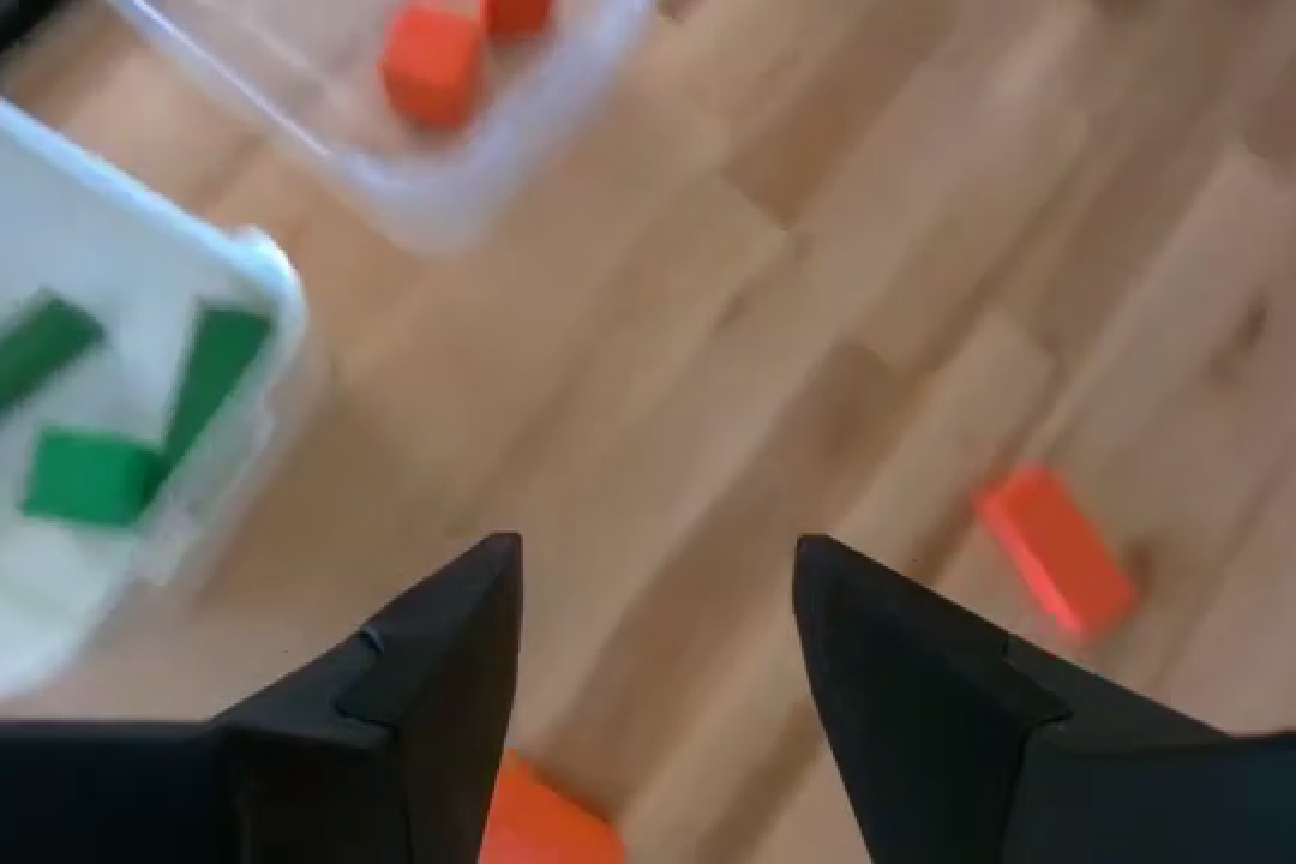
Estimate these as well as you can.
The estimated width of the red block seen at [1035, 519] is 32 millimetres.
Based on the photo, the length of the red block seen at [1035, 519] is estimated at 66 millimetres.
